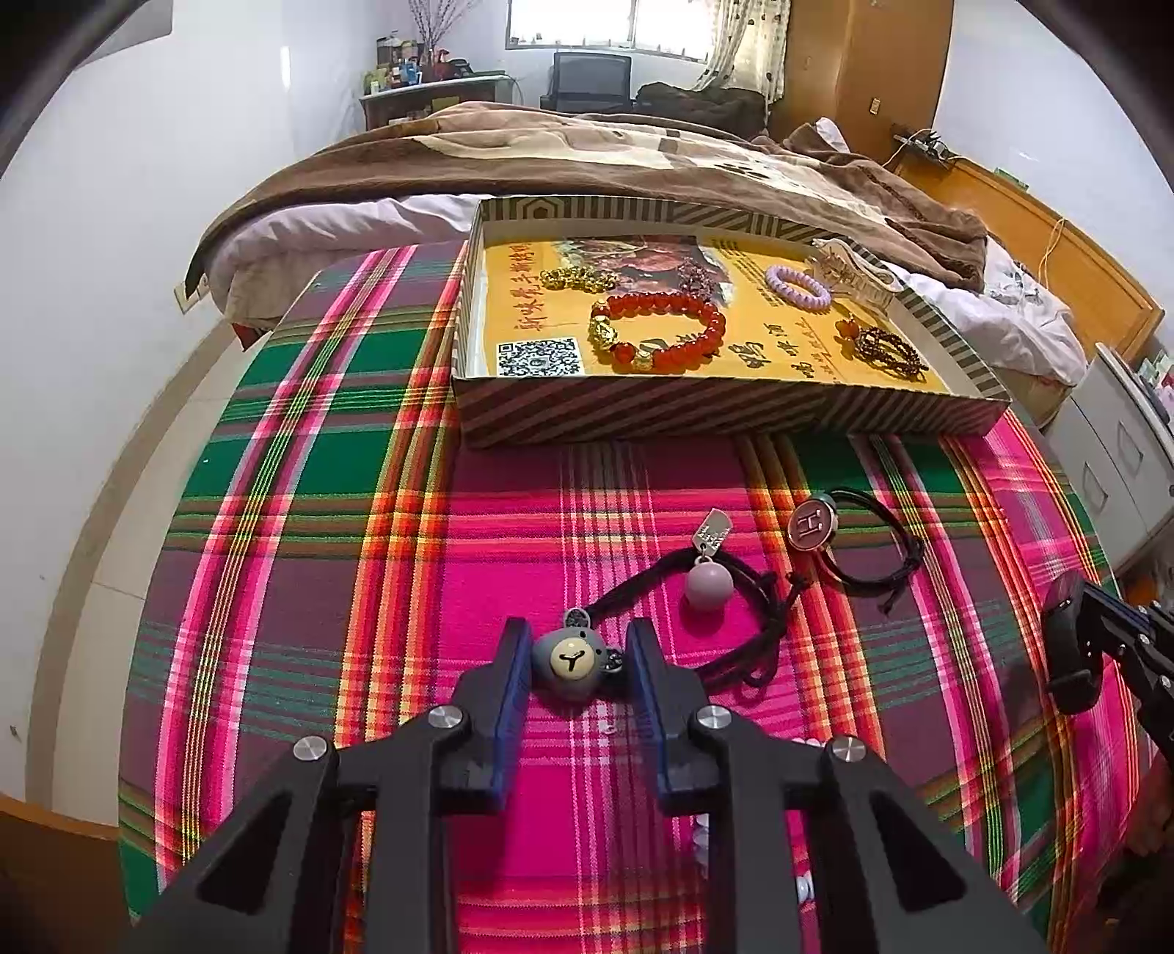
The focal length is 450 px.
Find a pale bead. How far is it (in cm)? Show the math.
Pixel: (706, 584)
Endpoints: (709, 561), (709, 610)
Apparent size = 610 − 561 = 49 px
Actual size ≈ 1.5 cm
Depth = focal length × actual size / apparent size = 450 × 1.5 / 49 = 13.8 cm
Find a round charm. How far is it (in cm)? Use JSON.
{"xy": [813, 521], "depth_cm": 14.7}
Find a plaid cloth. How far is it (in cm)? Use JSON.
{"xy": [348, 558], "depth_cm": 14.0}
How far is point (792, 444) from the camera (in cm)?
18.5
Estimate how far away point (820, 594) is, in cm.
14.3
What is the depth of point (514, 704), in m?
0.09
